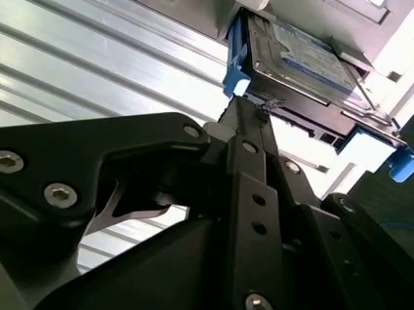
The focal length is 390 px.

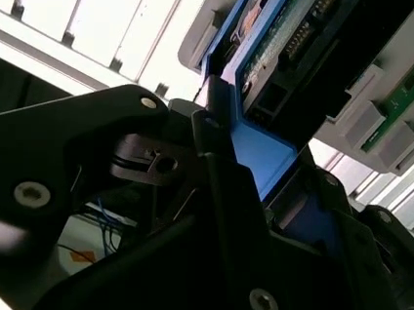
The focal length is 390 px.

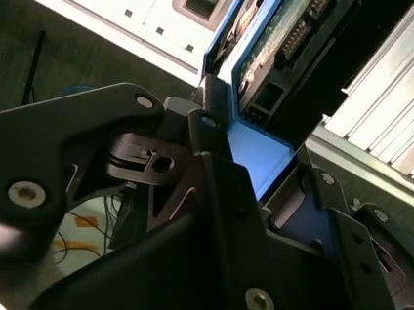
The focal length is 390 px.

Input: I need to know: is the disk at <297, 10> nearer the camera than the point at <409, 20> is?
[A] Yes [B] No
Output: A
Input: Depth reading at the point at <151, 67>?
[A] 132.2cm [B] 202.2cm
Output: A
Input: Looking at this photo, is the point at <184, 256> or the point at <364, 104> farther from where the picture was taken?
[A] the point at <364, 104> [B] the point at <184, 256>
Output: A
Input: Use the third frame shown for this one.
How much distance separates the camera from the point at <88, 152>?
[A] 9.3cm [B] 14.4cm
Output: A
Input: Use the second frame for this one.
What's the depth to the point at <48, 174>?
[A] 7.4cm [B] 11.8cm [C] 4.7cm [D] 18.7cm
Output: A
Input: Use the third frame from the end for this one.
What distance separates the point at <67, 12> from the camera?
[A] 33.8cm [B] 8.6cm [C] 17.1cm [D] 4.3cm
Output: A
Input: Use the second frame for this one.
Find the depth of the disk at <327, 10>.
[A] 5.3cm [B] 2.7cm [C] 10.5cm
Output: C
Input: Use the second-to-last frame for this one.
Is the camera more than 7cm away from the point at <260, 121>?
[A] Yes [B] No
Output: A
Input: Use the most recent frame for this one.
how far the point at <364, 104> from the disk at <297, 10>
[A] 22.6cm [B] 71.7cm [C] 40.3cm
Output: C
